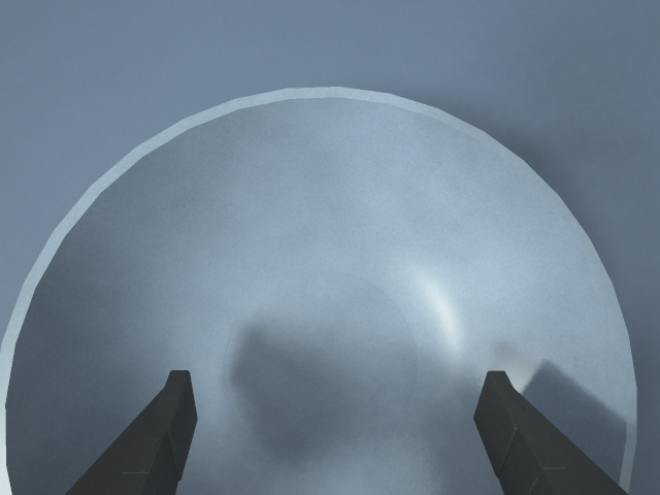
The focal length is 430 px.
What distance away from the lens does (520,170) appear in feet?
0.390

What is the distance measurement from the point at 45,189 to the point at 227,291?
0.074 m

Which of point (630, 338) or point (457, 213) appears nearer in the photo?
point (457, 213)

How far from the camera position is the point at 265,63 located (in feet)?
0.539

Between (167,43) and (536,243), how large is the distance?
0.149m

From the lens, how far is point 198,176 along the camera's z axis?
124mm

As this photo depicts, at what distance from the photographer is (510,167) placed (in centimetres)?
12.0

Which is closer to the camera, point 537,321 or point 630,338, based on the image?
point 537,321

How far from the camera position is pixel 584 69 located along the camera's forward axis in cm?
17.9

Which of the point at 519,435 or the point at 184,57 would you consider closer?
the point at 519,435

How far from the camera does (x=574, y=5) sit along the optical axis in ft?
0.596

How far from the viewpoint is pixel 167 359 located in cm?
13.8

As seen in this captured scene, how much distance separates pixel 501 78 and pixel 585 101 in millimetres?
37

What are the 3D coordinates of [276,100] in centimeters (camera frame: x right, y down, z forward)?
(-1.4, -3.9, 11.3)

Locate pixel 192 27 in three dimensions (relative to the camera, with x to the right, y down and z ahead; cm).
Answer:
(-5.2, -8.4, 16.3)

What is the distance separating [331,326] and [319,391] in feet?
0.075

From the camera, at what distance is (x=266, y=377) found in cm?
14.8
